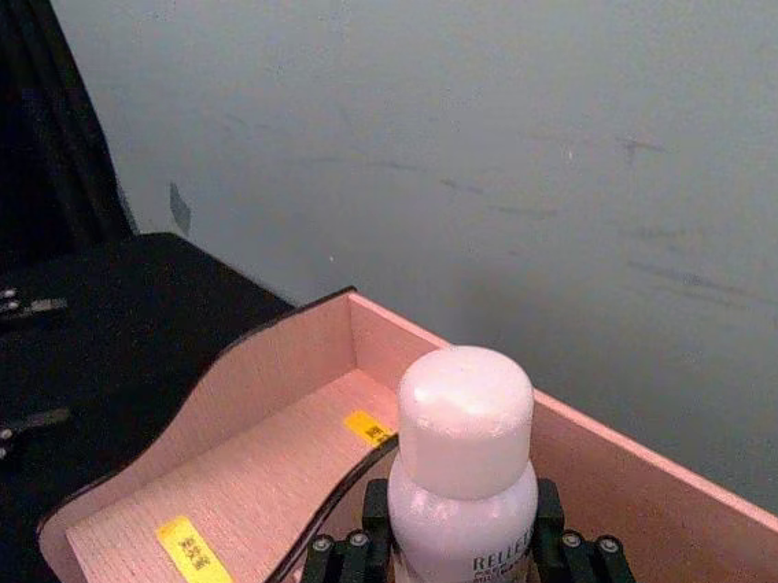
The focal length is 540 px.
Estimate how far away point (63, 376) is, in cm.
48.9
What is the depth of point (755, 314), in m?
0.250
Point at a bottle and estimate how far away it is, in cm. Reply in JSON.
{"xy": [461, 487], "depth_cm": 12.7}
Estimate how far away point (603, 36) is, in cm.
24.4
